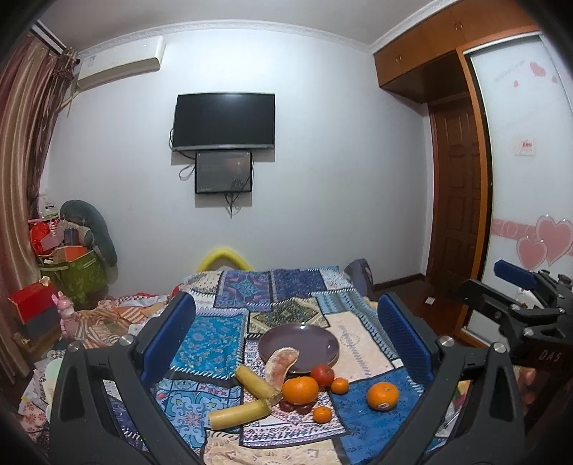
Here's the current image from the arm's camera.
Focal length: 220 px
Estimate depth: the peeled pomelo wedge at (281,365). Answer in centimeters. about 38.9 centimeters
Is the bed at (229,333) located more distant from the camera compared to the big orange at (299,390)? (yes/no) yes
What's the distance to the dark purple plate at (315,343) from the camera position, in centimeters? about 50.7 centimeters
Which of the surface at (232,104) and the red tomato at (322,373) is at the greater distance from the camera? the surface at (232,104)
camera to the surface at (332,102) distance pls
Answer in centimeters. about 160.4 centimeters
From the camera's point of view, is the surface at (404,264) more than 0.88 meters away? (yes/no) yes
